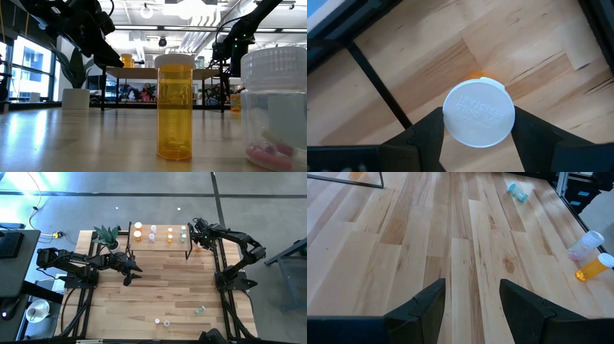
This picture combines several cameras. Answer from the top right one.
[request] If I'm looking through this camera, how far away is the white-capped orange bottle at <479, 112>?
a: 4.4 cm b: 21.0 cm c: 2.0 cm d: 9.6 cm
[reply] d
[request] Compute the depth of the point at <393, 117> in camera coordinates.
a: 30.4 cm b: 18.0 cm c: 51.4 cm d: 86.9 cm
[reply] b
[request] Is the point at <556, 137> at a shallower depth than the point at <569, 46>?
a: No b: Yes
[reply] b
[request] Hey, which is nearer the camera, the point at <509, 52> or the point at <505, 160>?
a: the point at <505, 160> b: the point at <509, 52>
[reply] b
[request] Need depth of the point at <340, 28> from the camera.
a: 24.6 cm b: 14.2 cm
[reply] b
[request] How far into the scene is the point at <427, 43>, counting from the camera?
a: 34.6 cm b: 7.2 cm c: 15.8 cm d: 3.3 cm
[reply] c
